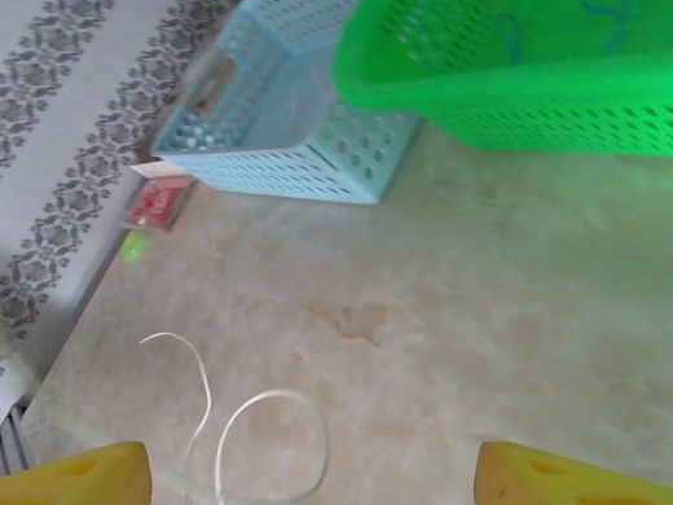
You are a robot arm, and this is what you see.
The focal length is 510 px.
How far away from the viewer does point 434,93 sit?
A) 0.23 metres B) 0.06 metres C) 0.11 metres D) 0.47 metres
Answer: A
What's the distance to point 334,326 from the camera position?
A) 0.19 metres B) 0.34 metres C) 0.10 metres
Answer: B
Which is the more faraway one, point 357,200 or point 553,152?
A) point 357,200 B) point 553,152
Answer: A
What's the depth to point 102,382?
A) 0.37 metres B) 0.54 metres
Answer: B
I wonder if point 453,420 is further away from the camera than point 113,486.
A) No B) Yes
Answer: B
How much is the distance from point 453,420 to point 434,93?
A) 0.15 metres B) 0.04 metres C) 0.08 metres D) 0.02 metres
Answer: A
